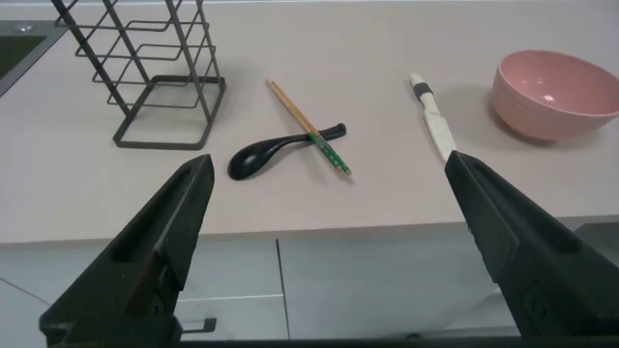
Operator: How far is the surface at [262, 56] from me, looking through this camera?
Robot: 52.5 centimeters
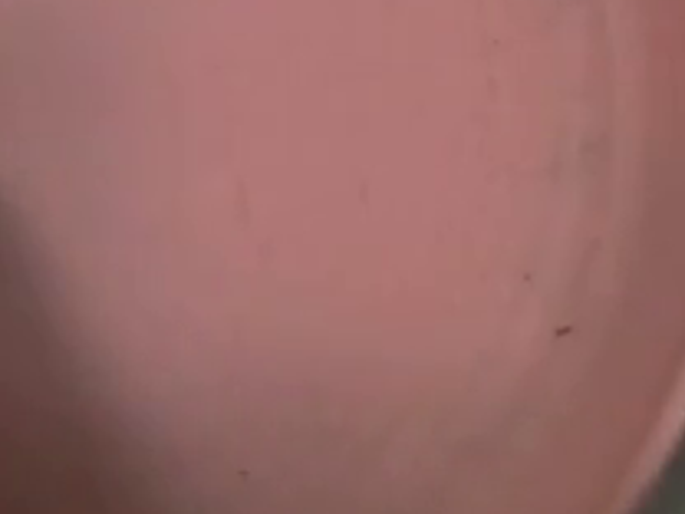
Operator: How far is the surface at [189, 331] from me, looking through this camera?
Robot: 13.4 centimeters
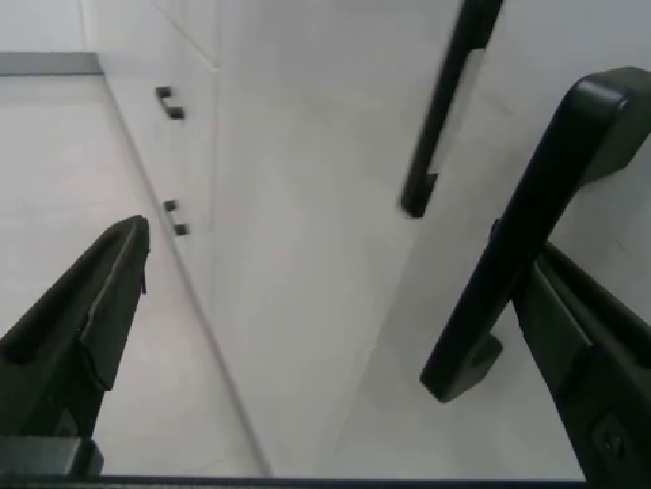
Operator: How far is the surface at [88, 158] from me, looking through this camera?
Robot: 127.4 centimeters
